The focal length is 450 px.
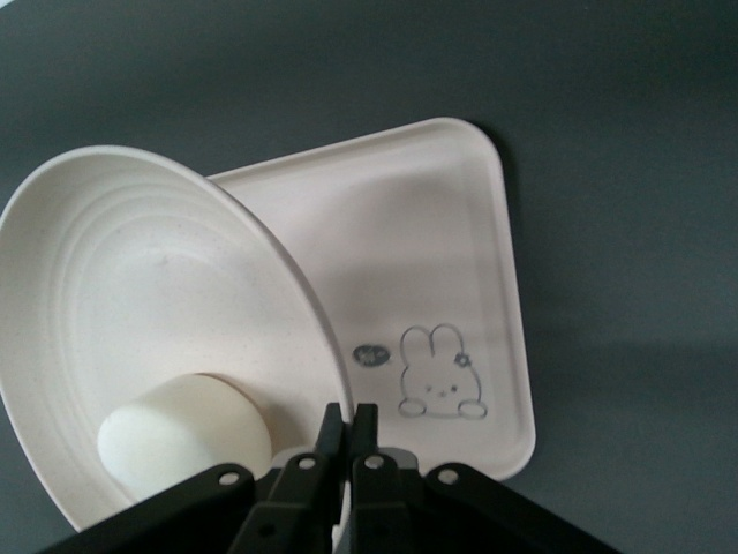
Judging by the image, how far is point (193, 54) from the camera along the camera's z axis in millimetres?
317

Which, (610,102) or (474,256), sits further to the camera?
(474,256)

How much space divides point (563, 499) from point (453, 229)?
0.597 ft

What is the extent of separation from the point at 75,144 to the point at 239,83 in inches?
7.07

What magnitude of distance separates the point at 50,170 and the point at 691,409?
0.322 meters

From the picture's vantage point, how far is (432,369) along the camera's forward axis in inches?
11.42

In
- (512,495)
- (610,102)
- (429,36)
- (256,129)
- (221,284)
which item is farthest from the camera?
(256,129)

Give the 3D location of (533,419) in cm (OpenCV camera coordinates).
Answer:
(9.8, 8.5, 27.0)

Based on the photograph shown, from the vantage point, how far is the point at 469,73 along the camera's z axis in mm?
249

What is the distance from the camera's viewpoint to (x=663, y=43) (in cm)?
21.4

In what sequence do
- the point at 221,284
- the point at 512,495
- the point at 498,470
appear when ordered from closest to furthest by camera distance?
the point at 512,495 → the point at 221,284 → the point at 498,470

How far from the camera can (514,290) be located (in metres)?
0.260

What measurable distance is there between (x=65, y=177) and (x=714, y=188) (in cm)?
28.8

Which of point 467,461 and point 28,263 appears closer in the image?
point 28,263

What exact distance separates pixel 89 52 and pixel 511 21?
326 millimetres

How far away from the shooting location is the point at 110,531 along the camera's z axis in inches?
3.72

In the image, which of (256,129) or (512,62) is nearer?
(512,62)

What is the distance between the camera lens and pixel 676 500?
25.1 cm

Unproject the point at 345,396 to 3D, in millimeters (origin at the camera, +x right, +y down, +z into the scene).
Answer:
(-9, 39, 149)

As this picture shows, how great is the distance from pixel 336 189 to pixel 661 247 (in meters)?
0.189

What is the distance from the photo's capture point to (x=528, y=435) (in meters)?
0.271

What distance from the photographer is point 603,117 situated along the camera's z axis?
0.751 feet

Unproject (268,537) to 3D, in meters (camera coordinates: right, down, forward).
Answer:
(-0.020, 0.050, 0.086)
